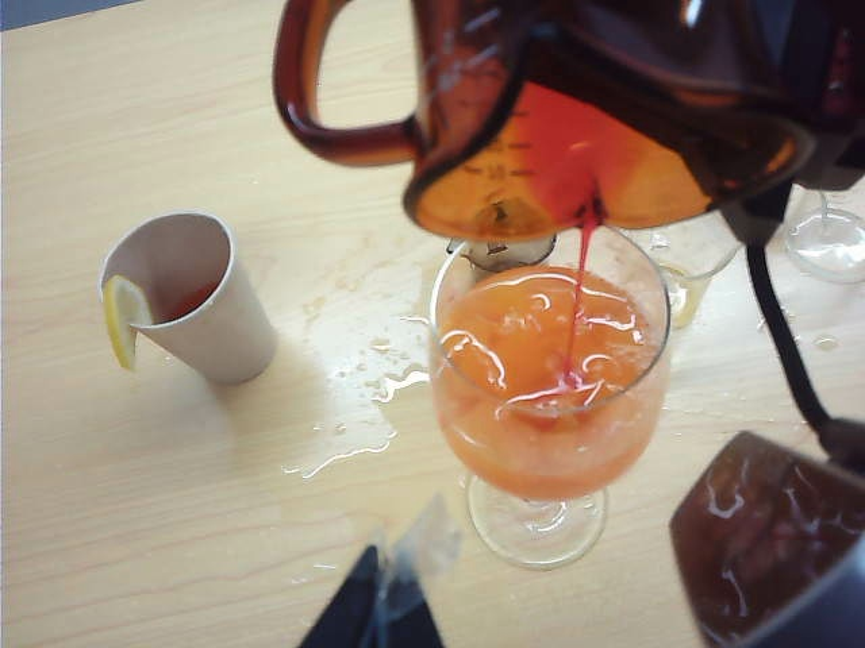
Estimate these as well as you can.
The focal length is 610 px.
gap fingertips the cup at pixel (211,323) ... 26.0 cm.
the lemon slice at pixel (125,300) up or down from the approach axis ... Down.
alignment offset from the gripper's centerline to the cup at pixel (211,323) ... Left: 11.6 cm, down: 7.8 cm.
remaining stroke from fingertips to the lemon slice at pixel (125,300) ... 20.7 cm.
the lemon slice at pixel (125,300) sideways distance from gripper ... Left: 15.1 cm.
